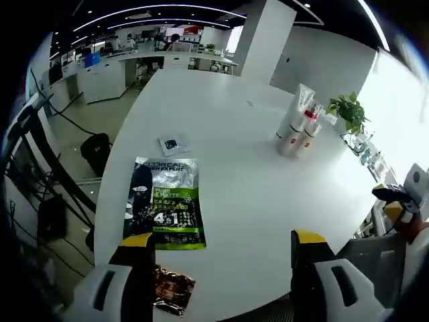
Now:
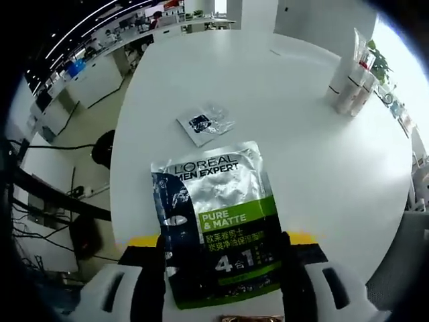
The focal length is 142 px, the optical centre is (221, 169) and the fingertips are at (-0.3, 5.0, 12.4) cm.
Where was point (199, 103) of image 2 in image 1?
[175, 131]
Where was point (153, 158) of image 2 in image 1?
[138, 155]
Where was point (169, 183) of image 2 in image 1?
[143, 169]
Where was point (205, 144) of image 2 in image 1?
[170, 156]
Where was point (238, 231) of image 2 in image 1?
[172, 201]
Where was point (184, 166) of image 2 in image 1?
[153, 163]
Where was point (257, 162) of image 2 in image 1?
[194, 170]
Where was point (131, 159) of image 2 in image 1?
[125, 152]
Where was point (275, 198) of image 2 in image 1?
[199, 190]
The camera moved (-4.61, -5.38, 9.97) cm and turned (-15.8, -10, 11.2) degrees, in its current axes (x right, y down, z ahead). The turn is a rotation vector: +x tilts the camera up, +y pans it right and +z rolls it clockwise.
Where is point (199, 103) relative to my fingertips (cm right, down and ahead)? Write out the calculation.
Match in image 1: (175, 131)
Lens distortion: too large to triangulate
Estimated depth ~ 19.0 cm
Right of the camera ~ -3.2 cm
Down from the camera ~ -9.6 cm
Offset = (right, down, depth) - fingertips = (-3.2, -9.6, 19.0) - (-0.3, 5.0, 12.4) = (-2.9, -14.6, 6.6) cm
Is that point where the fingertips would close? no
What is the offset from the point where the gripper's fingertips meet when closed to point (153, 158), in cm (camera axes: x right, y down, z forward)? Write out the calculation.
Match in image 1: (138, 155)
Lens distortion: too large to triangulate
Estimated depth ~ 15.1 cm
Right of the camera ~ -7.8 cm
Down from the camera ~ -1.2 cm
Offset = (right, down, depth) - fingertips = (-7.8, -1.2, 15.1) - (-0.3, 5.0, 12.4) = (-7.5, -6.2, 2.7) cm
Is that point where the fingertips would close? no
